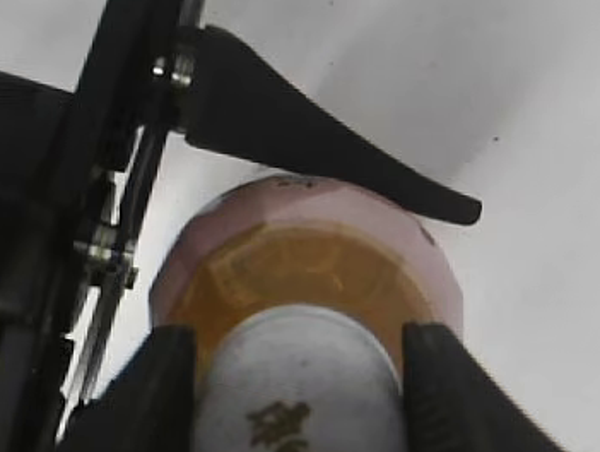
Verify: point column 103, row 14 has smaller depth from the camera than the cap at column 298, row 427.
no
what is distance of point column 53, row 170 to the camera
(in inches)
5.9 inches
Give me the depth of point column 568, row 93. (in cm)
30.8 centimetres
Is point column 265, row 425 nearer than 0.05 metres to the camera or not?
no
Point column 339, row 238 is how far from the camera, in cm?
14.7 centimetres
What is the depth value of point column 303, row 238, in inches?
5.7 inches
